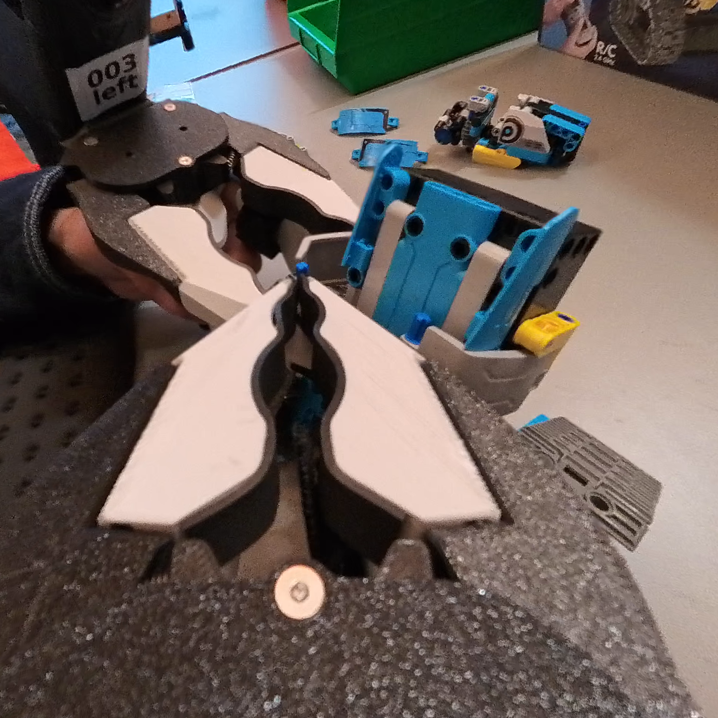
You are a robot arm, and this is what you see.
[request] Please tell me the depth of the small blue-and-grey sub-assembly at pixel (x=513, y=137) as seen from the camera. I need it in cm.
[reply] about 32.9 centimetres
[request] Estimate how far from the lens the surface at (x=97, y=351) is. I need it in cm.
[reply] about 26.3 centimetres
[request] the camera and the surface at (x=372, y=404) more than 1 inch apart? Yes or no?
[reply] yes
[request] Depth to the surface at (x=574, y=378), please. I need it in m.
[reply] about 0.239 metres
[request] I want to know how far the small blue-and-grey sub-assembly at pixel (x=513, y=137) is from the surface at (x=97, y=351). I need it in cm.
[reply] about 34.6 centimetres
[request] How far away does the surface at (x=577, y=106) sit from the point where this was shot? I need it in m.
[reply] about 0.390 metres
